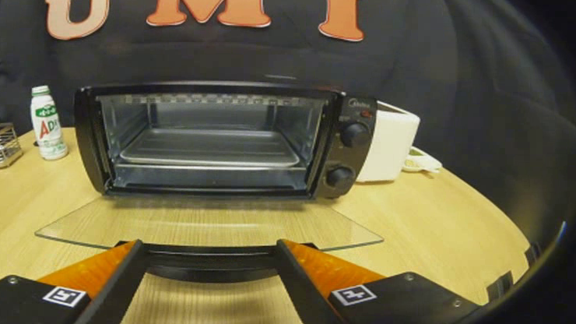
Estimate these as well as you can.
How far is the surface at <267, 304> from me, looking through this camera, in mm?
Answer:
204mm
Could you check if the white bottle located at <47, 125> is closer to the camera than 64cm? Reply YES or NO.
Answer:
YES
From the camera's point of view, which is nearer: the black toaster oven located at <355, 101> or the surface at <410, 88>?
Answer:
the black toaster oven located at <355, 101>
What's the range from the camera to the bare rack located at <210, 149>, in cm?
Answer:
35.8cm
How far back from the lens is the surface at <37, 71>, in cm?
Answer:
49.1cm
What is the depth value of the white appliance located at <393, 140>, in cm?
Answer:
40.9cm
